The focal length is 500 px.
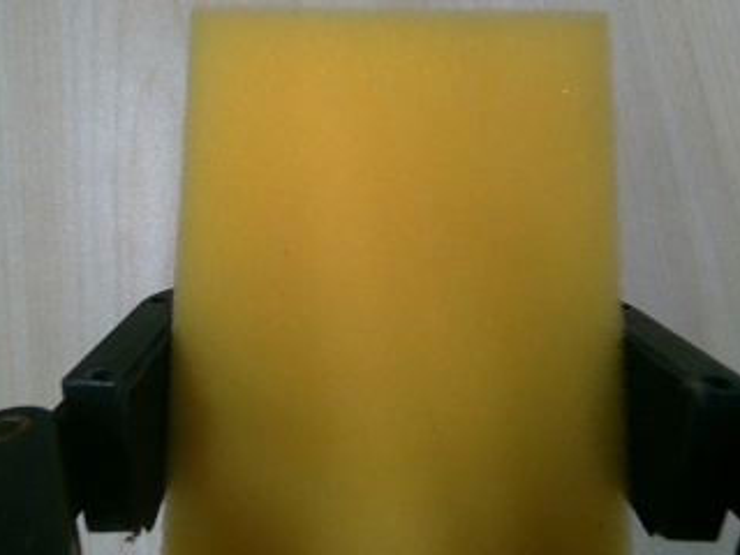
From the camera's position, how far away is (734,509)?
0.068 m

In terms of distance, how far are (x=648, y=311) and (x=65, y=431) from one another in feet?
0.377

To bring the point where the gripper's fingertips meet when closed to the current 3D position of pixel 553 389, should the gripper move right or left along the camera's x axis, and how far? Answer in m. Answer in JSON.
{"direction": "right", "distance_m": 0.026}

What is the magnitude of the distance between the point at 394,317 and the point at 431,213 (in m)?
0.016

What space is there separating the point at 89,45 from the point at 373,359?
0.351ft

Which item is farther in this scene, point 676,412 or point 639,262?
point 639,262

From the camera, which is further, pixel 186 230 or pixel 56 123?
pixel 56 123

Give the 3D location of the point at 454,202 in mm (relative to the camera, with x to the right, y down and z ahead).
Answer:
(12, -11, 73)

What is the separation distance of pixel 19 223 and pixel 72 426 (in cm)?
7.4

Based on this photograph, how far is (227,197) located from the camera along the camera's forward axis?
7.2 centimetres

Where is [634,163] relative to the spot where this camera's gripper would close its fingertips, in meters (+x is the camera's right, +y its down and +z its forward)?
(0.061, -0.033, 0.007)

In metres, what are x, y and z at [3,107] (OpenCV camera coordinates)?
(-0.089, -0.041, 0.114)

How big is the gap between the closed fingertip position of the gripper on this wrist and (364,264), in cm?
4.2

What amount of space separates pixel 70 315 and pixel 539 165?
4.02 inches

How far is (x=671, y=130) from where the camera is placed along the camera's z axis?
0.397ft

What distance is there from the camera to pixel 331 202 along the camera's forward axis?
72 mm

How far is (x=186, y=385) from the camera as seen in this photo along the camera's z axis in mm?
71

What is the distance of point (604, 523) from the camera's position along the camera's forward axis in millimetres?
74

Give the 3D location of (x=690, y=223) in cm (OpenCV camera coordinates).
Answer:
(7.2, -1.2, 11.9)

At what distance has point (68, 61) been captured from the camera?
116 mm

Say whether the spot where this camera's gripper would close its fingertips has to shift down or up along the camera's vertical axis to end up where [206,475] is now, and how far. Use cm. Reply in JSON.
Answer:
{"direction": "down", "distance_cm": 2.2}

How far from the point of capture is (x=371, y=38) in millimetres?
74

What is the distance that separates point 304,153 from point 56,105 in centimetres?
8.2

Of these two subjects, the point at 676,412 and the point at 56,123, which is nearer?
the point at 676,412

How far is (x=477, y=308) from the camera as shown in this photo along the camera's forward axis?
73mm
